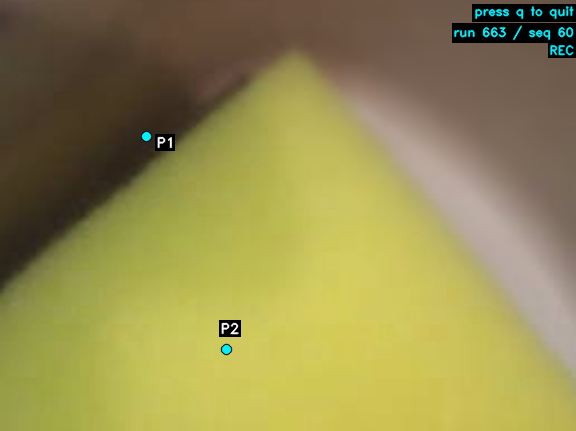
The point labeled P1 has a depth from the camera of 126 millimeters.
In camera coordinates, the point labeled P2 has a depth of 99 millimeters.
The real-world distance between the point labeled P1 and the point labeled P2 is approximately 37 millimeters.
